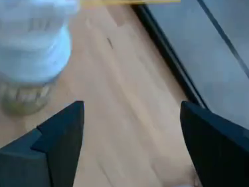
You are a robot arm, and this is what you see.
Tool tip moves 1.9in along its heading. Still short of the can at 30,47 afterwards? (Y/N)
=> Y
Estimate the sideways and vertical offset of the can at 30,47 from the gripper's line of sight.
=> Left: 3.2in / up: 0.6in
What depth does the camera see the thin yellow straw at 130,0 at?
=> About 17.1in
